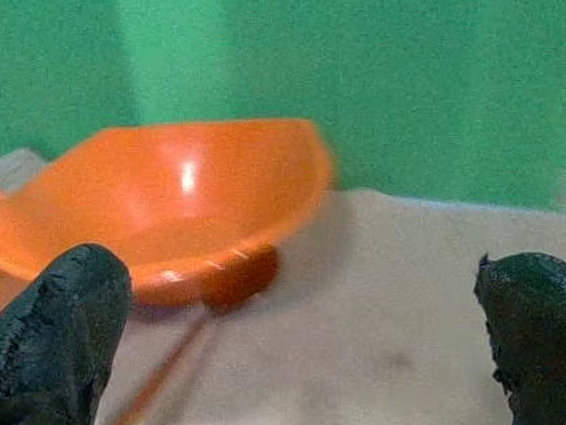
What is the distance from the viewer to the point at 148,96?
0.408 meters

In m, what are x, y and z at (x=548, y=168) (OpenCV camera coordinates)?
(0.163, -0.027, 0.337)

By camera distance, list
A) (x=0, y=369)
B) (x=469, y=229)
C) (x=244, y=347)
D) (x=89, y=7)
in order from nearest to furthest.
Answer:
(x=0, y=369) → (x=244, y=347) → (x=469, y=229) → (x=89, y=7)

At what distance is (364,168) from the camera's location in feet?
1.227

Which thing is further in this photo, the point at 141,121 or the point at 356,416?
the point at 141,121

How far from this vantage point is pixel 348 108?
35.9cm

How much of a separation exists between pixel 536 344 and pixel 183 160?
31.0cm

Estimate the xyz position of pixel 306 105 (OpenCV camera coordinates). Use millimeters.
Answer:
(16, -72, 368)

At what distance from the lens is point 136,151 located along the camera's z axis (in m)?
0.367

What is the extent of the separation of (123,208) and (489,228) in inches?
9.28

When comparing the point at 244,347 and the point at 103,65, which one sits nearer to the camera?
the point at 244,347

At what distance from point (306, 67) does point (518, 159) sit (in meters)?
0.146

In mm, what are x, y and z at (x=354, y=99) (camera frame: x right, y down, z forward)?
(47, -74, 355)

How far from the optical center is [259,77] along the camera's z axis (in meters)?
0.372

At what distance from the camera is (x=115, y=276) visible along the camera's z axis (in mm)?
92

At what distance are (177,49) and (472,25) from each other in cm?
19.6

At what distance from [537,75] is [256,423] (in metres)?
0.248

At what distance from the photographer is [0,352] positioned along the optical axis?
0.205 feet

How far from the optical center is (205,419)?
0.224 m

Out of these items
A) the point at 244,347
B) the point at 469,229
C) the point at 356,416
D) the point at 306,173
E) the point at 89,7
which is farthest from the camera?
the point at 89,7

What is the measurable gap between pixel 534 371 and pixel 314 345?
0.181 m

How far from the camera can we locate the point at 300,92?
36.6 centimetres
